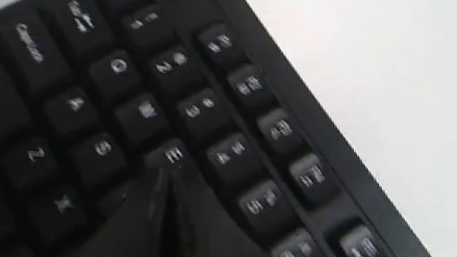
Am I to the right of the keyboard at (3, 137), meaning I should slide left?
Yes.
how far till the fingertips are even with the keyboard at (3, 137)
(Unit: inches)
2.0 inches.
